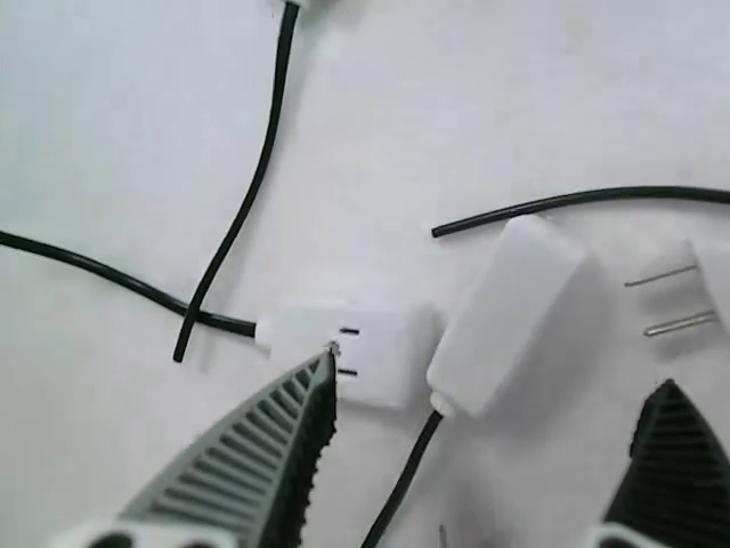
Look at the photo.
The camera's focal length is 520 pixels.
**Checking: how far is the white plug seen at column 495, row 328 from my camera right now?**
The white plug seen at column 495, row 328 sits 12.9 centimetres from the camera.

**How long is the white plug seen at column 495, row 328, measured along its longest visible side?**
Tip to tip, the white plug seen at column 495, row 328 measures about 5.5 centimetres.

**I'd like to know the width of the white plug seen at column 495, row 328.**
Width-wise, the white plug seen at column 495, row 328 comes in at 2.0 centimetres.

